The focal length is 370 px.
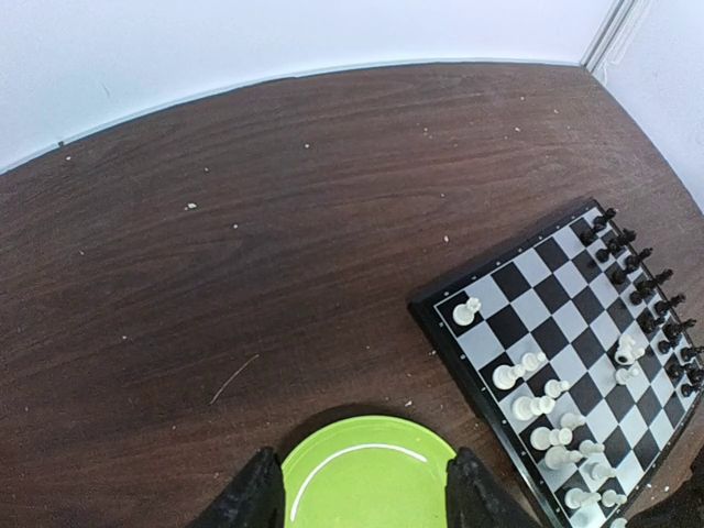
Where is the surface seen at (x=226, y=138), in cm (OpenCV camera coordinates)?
(-15.3, -15.3, 38.0)

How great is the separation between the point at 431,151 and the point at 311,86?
0.180 metres

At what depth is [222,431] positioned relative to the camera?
252 mm

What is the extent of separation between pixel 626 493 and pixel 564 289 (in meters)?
0.208

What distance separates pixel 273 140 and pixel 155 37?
202mm

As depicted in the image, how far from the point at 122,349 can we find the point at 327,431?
188 millimetres

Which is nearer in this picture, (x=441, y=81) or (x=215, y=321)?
(x=215, y=321)

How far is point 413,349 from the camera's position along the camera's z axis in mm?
299

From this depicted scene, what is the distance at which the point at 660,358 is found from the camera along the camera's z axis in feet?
0.984

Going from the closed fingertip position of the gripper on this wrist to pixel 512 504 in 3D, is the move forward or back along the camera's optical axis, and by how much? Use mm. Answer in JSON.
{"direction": "back", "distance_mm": 30}

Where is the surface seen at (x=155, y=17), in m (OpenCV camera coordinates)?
(-0.235, -0.292, 0.307)

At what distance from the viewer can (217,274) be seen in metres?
0.308

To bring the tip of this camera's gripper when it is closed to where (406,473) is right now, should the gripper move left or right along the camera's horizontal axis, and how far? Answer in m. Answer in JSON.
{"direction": "right", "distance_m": 0.032}

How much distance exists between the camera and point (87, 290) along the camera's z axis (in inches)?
11.21

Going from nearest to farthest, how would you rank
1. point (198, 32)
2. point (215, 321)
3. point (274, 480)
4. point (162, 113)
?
point (274, 480), point (215, 321), point (198, 32), point (162, 113)

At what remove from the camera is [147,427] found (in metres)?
0.244

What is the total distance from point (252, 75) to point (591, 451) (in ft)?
1.864

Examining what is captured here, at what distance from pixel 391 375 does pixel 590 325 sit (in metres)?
0.199

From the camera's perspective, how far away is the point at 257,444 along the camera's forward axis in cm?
25.2

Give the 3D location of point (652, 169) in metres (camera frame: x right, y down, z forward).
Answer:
(0.480, -0.172, 0.466)

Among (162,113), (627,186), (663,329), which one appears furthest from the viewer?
(627,186)

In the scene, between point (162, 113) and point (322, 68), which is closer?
point (162, 113)

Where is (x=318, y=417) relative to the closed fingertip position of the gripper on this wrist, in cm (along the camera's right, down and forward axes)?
(-3.4, 5.6, 17.4)

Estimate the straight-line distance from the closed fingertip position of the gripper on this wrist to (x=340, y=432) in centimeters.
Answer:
16.7

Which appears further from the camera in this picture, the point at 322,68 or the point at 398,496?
the point at 322,68

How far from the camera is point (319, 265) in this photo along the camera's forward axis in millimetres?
323

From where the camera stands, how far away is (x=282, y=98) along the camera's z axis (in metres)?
0.419
